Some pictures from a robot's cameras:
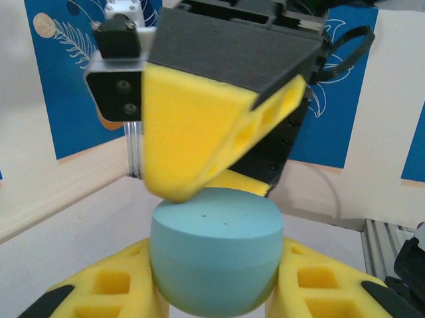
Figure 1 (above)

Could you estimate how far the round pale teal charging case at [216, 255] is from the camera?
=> 61 millimeters
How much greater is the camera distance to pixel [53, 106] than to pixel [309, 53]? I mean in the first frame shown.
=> 547 millimeters
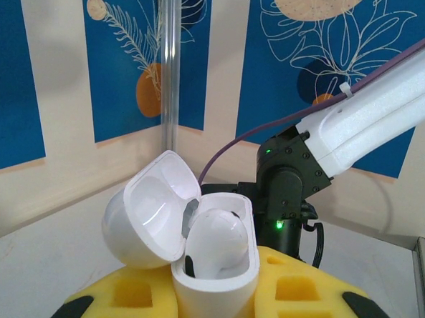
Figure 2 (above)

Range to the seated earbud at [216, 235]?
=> 66 millimeters
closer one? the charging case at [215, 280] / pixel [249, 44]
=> the charging case at [215, 280]
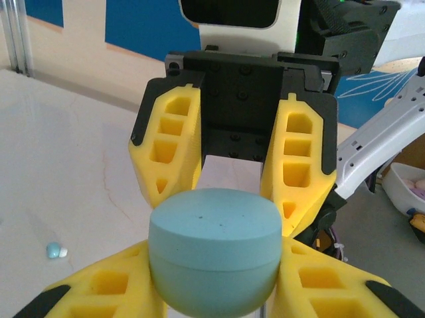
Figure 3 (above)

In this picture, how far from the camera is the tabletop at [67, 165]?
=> 476 millimeters
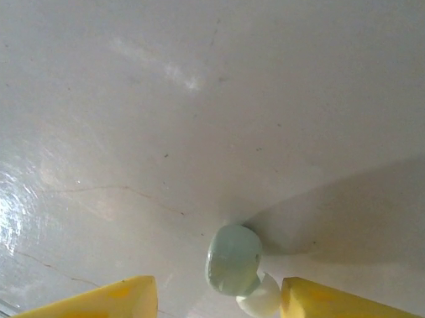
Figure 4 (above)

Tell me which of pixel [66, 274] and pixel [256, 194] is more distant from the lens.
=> pixel [66, 274]
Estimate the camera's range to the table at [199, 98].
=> 73 millimeters
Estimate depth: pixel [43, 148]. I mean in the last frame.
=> 101 millimeters
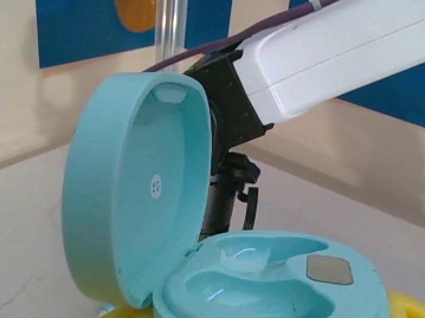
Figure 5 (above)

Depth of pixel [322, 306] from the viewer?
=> 73 millimeters
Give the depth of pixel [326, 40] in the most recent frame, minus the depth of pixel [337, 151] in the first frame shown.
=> -376 millimeters
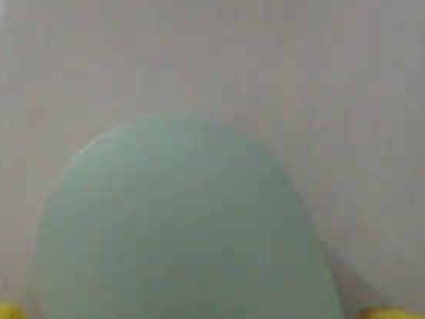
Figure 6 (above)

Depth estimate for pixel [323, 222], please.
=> 111 millimeters
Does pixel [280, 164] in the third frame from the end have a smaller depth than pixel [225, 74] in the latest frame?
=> yep
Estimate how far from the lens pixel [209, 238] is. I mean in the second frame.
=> 67 millimeters
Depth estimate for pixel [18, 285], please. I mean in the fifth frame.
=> 507 millimeters
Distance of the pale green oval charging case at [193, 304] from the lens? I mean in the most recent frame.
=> 85 millimeters
